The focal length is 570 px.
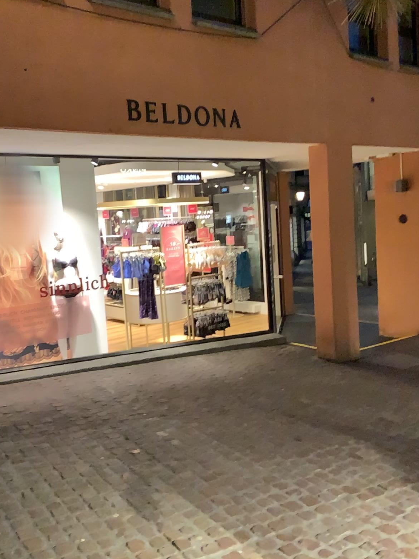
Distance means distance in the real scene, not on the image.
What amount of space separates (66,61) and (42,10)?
396 mm

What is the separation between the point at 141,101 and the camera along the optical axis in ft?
15.9

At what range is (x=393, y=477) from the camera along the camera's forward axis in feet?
11.8

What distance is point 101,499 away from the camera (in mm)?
3180

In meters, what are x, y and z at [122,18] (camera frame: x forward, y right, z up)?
(4.71, -0.73, 2.20)

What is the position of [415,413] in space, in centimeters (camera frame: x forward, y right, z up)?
(479, 170, -110)

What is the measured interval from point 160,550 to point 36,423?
1906 millimetres

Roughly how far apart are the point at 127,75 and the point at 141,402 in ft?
9.19

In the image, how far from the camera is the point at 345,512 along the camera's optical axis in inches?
124

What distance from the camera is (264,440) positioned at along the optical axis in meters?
4.16

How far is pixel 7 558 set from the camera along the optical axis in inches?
102

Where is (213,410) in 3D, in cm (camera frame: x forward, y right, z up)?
(478, 3, -109)

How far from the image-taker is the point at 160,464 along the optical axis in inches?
145

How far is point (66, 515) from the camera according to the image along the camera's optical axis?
2.98m

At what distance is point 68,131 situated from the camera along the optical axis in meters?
4.43
